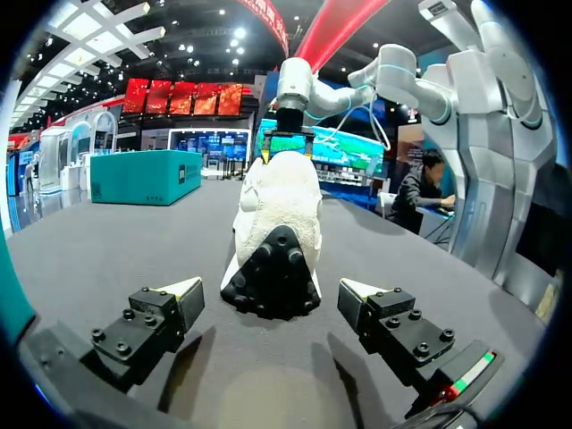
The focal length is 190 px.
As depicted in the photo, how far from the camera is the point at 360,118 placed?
8.466ft

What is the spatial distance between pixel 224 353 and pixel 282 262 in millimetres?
76

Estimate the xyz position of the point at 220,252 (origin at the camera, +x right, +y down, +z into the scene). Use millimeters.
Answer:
(-79, 51, 239)

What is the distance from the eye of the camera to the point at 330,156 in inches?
101.43

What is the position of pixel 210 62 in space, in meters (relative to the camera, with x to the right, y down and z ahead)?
(-2.147, -4.703, 4.149)

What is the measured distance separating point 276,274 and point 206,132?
19.944 ft

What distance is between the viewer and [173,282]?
0.524 feet

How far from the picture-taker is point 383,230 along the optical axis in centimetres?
40.1

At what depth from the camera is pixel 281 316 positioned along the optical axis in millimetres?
141

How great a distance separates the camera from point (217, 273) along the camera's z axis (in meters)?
0.192

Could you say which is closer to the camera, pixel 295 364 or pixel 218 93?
pixel 295 364

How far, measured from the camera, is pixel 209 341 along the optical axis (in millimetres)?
104

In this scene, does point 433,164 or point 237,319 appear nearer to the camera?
point 237,319

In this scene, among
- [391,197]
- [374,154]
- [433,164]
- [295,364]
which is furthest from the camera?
[374,154]

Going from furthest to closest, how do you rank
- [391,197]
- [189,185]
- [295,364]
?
[391,197] > [189,185] > [295,364]

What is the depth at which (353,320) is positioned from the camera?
0.265ft

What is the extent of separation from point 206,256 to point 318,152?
8.462 feet

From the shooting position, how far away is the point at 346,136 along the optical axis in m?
2.469

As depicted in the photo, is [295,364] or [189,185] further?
[189,185]

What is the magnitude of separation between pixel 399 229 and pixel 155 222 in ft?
1.828

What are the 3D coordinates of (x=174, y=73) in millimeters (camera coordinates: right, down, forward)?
(-3434, -4585, 4176)

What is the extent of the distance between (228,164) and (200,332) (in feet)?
18.533

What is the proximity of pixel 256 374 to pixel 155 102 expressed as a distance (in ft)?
23.051
